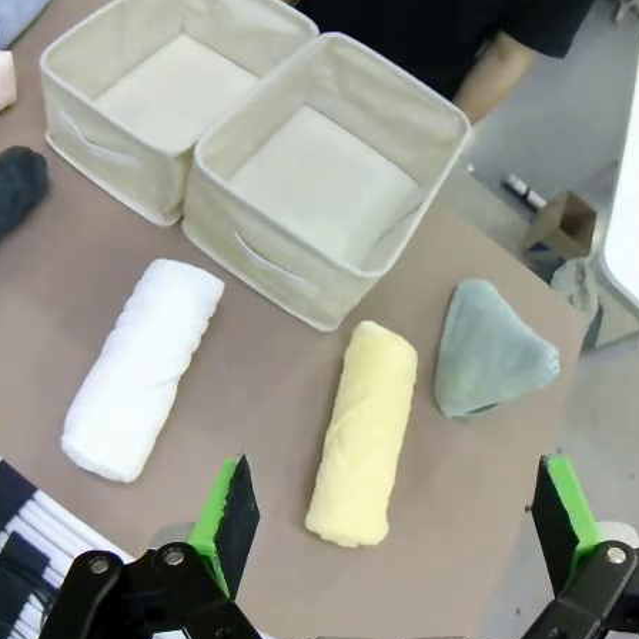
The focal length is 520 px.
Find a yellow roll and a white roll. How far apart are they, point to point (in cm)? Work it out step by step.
Yellow roll: at (357, 474), depth ≈ 48.1 cm
White roll: at (124, 398), depth ≈ 41.6 cm
Offset across the image ≈ 21.7 cm
Depth offset = 48.1 − 41.6 = 6.5 cm
Distance = √(offset across the image² + depth offset²) = √(21.7² + 6.5²) = 22.7 cm
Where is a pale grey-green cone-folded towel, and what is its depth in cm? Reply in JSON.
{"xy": [495, 360], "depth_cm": 52.2}
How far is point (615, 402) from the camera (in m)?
2.048
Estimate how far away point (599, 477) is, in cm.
189.1
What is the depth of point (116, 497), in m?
0.445
